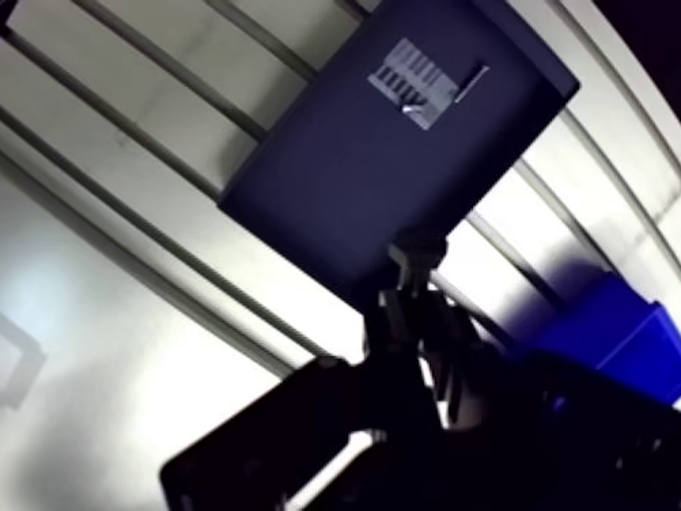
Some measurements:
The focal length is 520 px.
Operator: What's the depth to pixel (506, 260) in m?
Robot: 0.372
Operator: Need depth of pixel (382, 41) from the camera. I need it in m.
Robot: 0.299
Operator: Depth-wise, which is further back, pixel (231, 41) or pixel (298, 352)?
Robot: pixel (298, 352)
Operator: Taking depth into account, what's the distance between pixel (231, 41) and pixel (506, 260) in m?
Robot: 0.244
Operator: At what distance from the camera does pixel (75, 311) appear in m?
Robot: 0.348
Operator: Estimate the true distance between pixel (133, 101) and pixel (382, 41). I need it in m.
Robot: 0.162
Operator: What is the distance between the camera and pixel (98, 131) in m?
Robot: 0.313
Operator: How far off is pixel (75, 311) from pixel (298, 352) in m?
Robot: 0.171
